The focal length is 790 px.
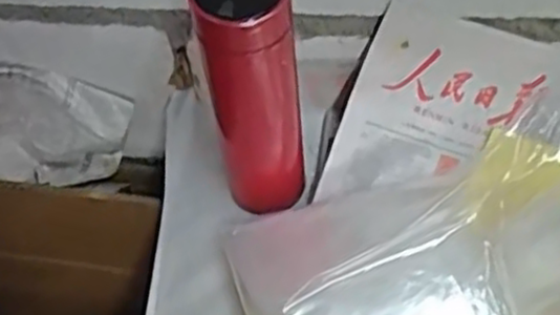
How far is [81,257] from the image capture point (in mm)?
830

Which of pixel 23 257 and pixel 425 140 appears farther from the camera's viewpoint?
pixel 23 257

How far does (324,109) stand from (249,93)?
163 mm

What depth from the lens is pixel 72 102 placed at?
2.406 ft

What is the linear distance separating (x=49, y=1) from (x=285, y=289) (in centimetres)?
31.5

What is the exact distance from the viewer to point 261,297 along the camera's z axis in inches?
21.70

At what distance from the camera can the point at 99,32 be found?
67.0cm

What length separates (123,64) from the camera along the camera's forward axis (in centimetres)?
69.9

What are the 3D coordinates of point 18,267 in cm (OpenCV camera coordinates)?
(-29.7, 12.4, 87.6)

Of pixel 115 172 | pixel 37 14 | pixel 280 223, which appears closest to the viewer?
pixel 280 223

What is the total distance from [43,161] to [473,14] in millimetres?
451

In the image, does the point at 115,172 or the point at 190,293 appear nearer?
the point at 190,293

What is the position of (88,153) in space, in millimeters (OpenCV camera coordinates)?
(-194, -4, 789)

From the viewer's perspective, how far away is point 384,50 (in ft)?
2.068

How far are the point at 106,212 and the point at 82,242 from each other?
80mm

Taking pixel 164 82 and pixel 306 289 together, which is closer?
pixel 306 289

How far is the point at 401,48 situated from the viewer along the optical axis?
0.628 m

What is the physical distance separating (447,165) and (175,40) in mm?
249

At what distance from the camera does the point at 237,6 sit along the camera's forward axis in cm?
47.7

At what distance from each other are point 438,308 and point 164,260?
9.09 inches

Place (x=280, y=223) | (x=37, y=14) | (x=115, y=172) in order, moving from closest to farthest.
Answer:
(x=280, y=223) < (x=37, y=14) < (x=115, y=172)

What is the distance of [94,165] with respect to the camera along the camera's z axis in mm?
797

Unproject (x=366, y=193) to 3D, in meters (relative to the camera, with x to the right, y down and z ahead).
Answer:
(0.068, 0.028, 0.619)
